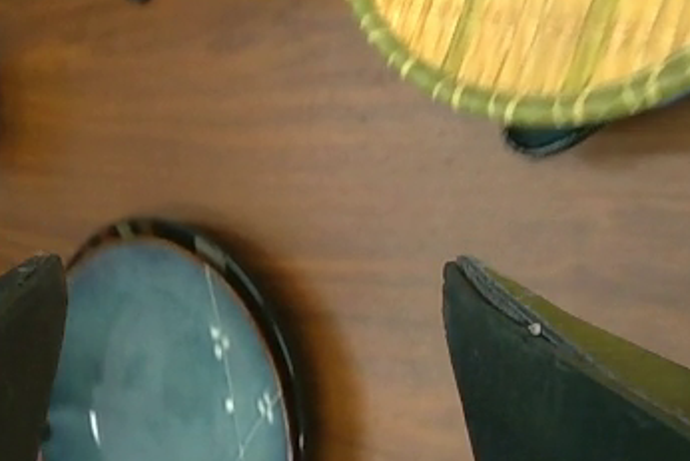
How far from the tips of my gripper is the plate seen at (172, 452)? A rough figure will do. Answer in a sentence.
The gap between the jaw tips and the plate seen at (172, 452) is about 34 cm.

